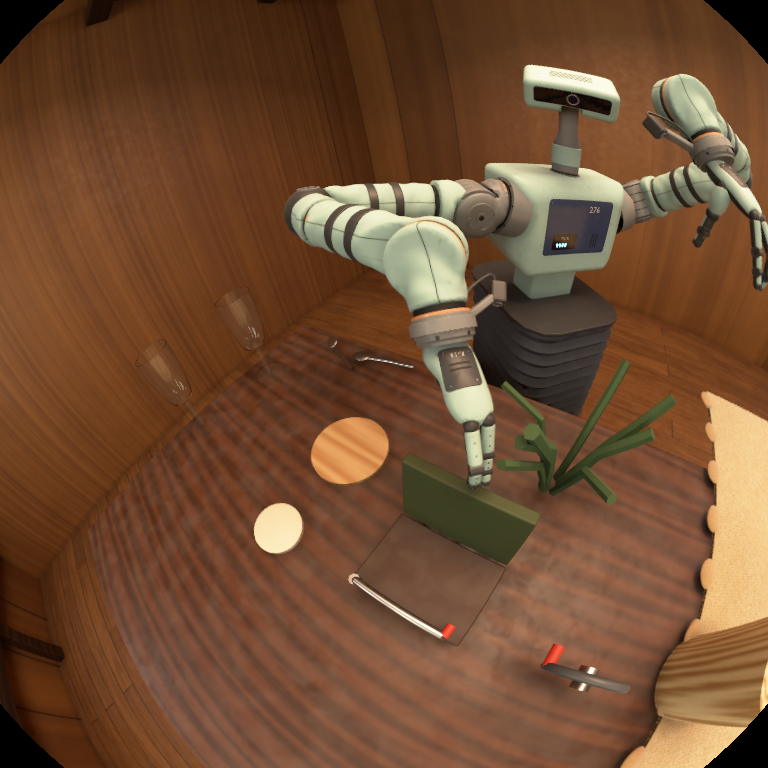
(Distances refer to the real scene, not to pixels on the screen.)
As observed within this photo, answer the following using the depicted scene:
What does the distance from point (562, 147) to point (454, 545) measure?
29.38 inches

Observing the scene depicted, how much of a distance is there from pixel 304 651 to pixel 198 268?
7.275ft

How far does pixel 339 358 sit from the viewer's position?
2.682 feet

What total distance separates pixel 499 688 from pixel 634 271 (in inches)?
111.11

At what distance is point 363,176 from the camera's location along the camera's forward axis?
259.6 centimetres

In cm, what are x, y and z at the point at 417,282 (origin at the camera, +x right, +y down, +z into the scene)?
(3.0, -9.0, 25.7)

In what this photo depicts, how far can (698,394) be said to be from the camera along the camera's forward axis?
1250 millimetres

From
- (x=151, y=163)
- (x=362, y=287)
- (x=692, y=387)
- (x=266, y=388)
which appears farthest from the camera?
(x=362, y=287)

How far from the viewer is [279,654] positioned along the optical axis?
31.6 centimetres

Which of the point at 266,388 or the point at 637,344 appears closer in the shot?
the point at 266,388

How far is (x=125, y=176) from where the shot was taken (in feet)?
3.400

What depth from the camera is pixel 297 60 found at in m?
1.418

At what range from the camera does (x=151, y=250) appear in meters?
1.408

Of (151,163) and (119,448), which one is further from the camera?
(119,448)

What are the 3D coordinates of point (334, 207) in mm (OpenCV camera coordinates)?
(-61, -217, 324)

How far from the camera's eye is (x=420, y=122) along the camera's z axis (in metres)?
2.013

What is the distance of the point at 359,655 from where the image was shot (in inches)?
12.29

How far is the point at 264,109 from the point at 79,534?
11.764 feet

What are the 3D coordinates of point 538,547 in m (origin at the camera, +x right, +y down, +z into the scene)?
(0.245, 0.259, 0.385)

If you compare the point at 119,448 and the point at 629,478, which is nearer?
the point at 629,478

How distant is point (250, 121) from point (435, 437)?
8.300 ft

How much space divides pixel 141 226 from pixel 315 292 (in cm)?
168.5

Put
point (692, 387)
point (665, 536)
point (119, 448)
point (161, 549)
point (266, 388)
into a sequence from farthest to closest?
1. point (119, 448)
2. point (692, 387)
3. point (266, 388)
4. point (161, 549)
5. point (665, 536)
